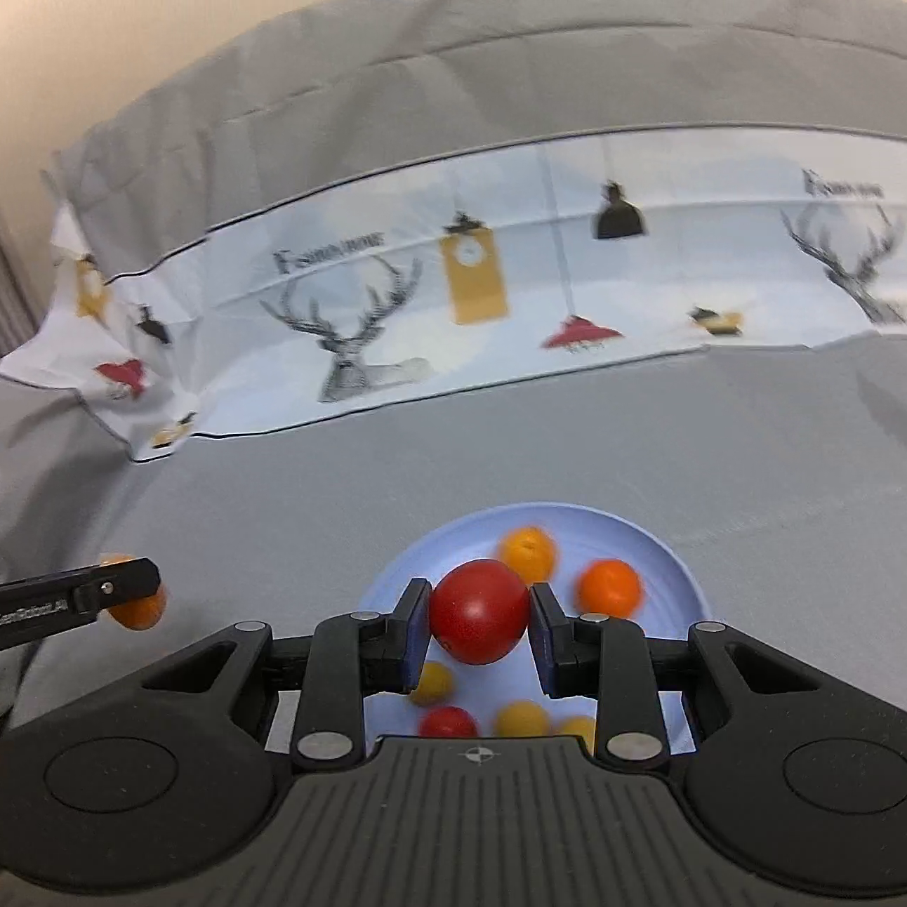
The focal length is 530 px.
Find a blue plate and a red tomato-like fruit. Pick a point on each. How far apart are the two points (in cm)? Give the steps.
Blue plate: at (585, 533), depth: about 31.7 cm
Red tomato-like fruit: at (479, 606), depth: about 13.0 cm
Difference across the image: about 6.4 cm
Depth difference = 31.7 - 13.0 = 18.7 cm
Straight-line distance = sqrt(difference across the image^2 + depth difference^2) = sqrt(6.4^2 + 18.7^2) = 19.8 cm
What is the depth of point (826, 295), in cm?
48.3
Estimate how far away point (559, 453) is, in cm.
39.6
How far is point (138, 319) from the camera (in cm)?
52.0
